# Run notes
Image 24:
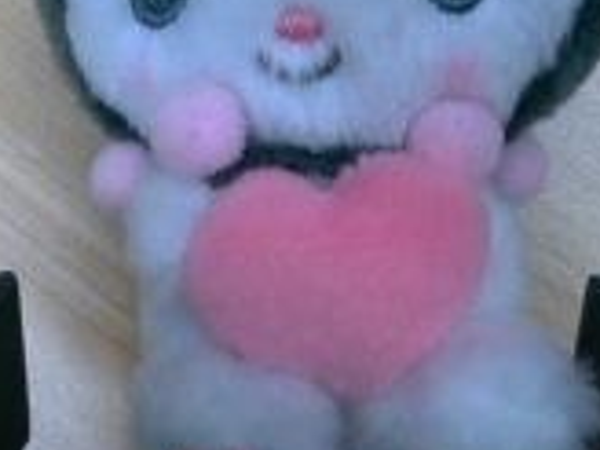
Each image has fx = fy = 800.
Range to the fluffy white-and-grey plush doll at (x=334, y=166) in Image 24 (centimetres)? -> 8.5
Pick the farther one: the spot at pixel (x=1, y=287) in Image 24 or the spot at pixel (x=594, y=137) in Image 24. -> spot at pixel (x=594, y=137) in Image 24
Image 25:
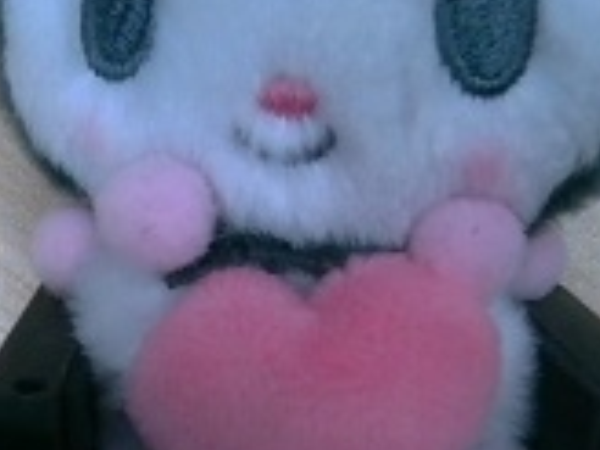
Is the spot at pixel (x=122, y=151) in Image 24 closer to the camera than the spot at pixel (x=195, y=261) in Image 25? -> no
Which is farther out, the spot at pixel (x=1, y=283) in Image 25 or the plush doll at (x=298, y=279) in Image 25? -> spot at pixel (x=1, y=283) in Image 25
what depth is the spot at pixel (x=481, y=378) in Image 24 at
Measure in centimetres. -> 7.8
